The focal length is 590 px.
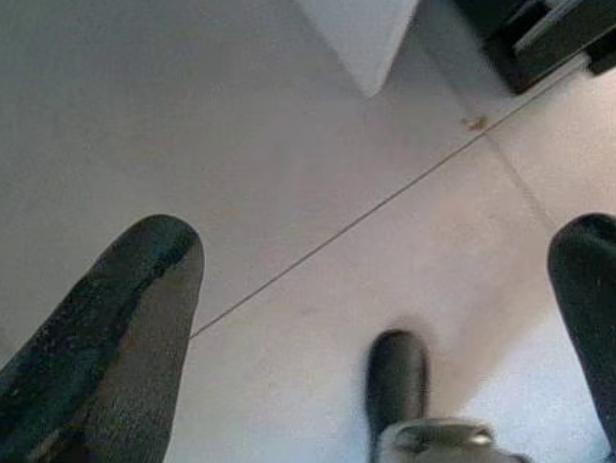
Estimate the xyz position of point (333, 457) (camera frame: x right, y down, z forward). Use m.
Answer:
(0.028, 0.240, 0.630)

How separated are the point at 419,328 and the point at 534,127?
25.5 cm

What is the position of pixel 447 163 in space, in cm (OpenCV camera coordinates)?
(15.3, -7.4, 63.2)

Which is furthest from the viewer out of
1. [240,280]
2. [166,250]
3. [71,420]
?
[240,280]

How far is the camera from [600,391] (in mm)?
89

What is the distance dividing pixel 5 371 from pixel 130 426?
0.016 metres

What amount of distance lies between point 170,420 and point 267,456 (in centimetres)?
57.9

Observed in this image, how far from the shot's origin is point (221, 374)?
633 millimetres

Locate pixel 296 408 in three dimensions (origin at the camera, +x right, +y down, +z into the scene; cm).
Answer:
(-1.2, 18.8, 63.2)

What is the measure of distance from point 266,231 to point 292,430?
0.213 meters

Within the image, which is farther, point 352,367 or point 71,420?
point 352,367

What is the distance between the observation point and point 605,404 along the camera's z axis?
0.288 feet

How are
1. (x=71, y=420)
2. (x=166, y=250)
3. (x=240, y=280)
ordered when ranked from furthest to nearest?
(x=240, y=280)
(x=166, y=250)
(x=71, y=420)

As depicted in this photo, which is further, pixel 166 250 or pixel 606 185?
pixel 606 185

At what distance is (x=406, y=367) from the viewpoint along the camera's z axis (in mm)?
608

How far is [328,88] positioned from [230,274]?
22.4 centimetres

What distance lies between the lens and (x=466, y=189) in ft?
2.080

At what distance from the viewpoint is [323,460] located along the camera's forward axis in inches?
24.80

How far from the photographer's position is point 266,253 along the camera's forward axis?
0.626 m

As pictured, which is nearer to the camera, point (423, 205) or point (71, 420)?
point (71, 420)

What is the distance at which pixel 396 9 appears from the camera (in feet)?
1.166

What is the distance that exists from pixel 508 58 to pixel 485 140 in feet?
0.296

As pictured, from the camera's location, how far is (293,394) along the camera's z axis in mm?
633
